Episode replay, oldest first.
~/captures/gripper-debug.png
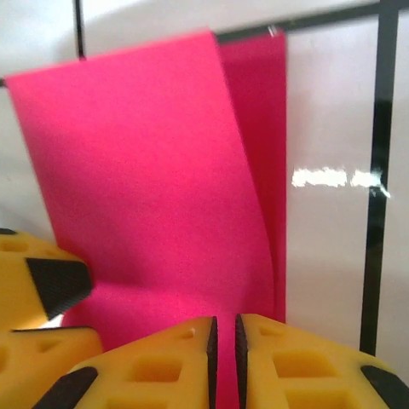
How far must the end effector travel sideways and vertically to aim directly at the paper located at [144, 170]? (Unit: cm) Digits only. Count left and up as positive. (2.6, 3.5)
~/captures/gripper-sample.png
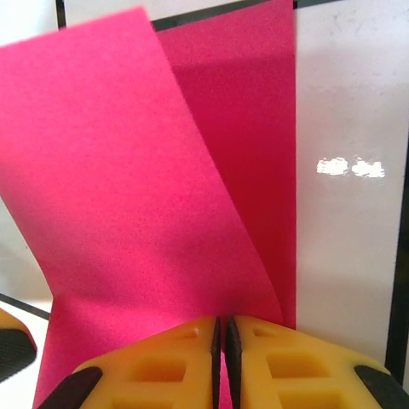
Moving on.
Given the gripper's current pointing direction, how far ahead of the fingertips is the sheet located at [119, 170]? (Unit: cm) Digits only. 2.0
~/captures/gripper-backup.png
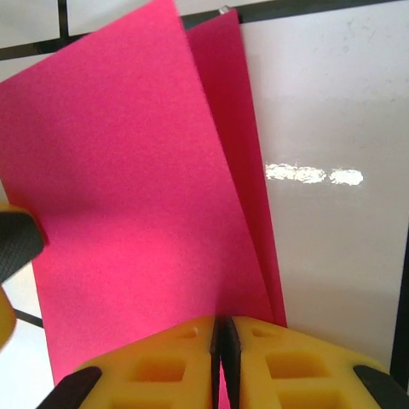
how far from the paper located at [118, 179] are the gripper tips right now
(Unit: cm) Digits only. 5.3
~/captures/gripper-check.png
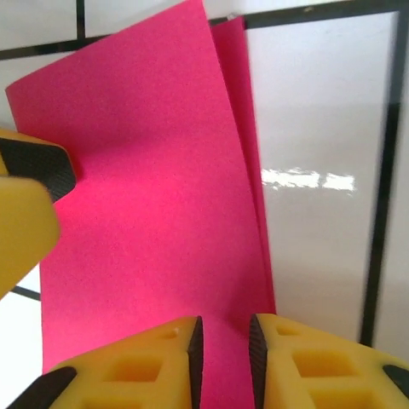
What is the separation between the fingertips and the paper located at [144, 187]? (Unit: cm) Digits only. 5.2
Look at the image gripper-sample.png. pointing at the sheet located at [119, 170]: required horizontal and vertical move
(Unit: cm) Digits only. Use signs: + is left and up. (3.0, 4.0)
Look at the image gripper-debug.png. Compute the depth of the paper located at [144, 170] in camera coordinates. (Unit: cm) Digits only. 10.7
